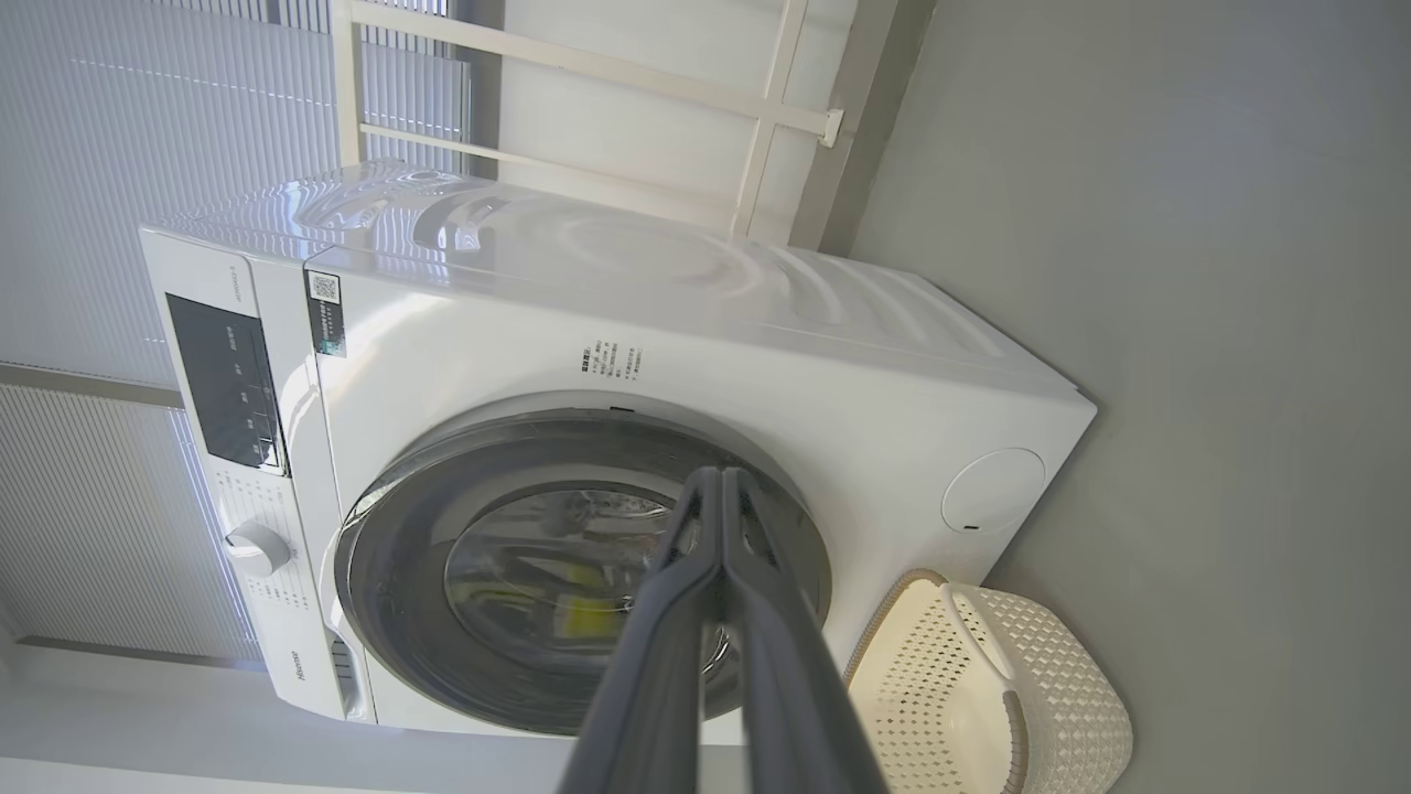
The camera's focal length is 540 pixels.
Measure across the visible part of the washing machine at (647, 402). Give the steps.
True span ≈ 79.3 cm
Edge pixels: (217, 514), (977, 317)
Span in the image = √((977 - 217)² + (514 - 317)²) = 785 px
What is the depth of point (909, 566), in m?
0.545
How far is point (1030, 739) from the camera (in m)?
0.364
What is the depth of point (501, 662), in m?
0.574
